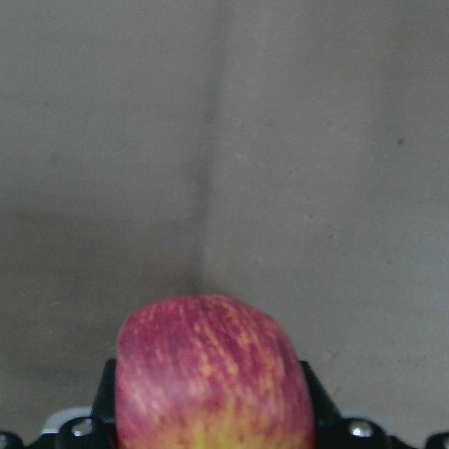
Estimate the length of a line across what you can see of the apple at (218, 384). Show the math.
True size ≈ 4.9 cm
Endpoints: (115, 384), (306, 384)
Size in the image = 306 − 115 = 191 px
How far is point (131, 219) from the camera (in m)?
0.153
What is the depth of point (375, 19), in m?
0.136
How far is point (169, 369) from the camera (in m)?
0.114
